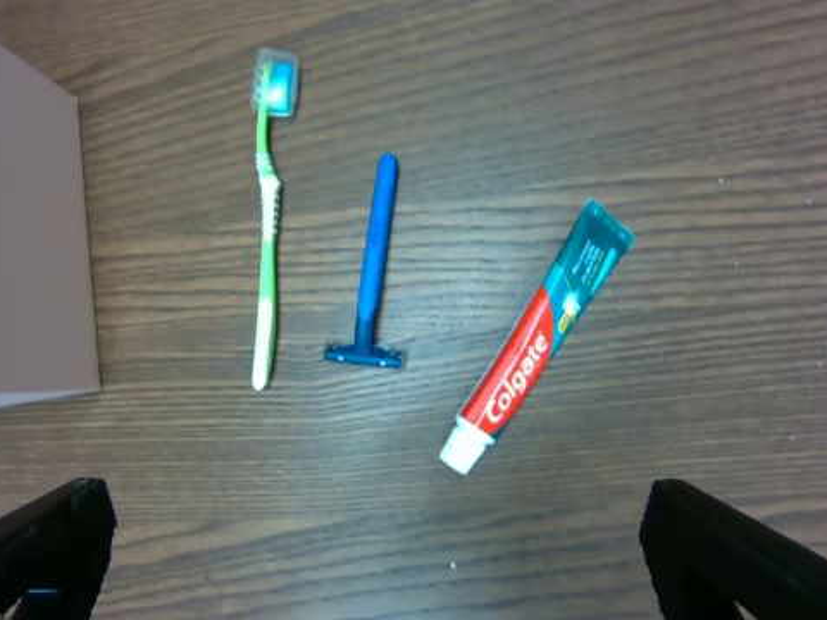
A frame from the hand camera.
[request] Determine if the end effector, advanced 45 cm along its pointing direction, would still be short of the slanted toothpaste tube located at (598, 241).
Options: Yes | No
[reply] No
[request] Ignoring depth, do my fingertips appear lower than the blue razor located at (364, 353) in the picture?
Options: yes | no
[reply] yes
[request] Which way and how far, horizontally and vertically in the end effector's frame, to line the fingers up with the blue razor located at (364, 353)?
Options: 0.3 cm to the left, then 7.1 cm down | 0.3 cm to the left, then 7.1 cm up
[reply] 0.3 cm to the left, then 7.1 cm down
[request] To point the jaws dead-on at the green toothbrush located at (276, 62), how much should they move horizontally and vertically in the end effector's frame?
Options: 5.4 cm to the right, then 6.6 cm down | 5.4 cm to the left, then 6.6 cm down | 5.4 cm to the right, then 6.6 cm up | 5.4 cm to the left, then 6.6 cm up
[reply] 5.4 cm to the left, then 6.6 cm up
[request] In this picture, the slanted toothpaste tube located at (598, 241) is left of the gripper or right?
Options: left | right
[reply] right
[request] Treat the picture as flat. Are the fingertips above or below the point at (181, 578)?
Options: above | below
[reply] above
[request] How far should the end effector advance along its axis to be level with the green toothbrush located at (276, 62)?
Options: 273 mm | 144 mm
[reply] 273 mm
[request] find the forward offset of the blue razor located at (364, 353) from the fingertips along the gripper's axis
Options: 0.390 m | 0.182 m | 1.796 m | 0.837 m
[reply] 0.182 m
